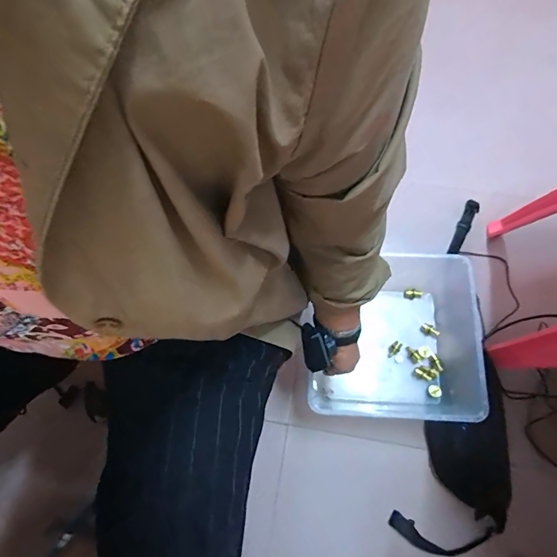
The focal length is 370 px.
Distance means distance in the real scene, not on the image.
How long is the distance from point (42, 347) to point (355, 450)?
2.058 ft

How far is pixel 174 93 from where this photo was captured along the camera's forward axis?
11.8 cm

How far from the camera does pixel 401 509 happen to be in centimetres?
68.3

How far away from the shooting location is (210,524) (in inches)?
13.03

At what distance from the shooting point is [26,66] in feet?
0.340

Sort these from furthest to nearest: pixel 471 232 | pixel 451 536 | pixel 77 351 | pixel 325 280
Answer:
pixel 471 232 > pixel 451 536 > pixel 325 280 > pixel 77 351

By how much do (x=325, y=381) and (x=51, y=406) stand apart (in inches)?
22.76

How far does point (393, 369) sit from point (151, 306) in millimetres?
674

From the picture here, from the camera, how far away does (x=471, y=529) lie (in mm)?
649

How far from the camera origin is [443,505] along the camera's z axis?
67.3cm

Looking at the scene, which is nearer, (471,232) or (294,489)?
(294,489)

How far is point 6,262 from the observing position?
0.165 m

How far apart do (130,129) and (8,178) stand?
57mm

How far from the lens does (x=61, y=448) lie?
0.748m

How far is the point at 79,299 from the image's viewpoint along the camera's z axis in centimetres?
17.9

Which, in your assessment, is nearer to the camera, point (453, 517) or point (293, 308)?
point (293, 308)

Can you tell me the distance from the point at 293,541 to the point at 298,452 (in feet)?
0.509

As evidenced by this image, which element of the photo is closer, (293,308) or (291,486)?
(293,308)

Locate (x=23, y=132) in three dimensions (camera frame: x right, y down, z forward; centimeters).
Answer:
(-7.8, -4.4, 11.6)

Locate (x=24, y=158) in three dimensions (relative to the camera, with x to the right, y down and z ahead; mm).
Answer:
(-82, -38, 122)

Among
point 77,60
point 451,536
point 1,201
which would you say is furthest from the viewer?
point 451,536

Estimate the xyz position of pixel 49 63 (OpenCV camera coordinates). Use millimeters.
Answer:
(-62, -58, 103)

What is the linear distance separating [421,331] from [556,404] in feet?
0.889
